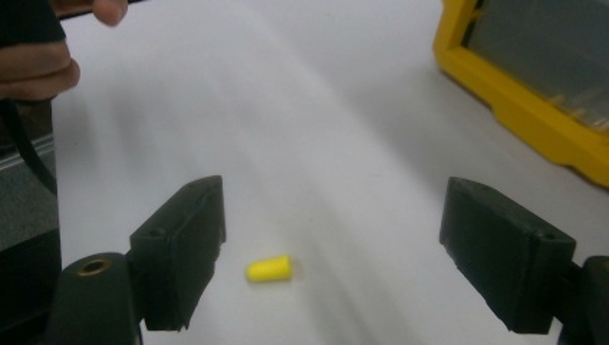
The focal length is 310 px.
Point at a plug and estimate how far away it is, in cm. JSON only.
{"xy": [269, 270], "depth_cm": 16.4}
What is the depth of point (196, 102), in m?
0.258
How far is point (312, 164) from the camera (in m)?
0.216
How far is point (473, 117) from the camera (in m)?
0.235
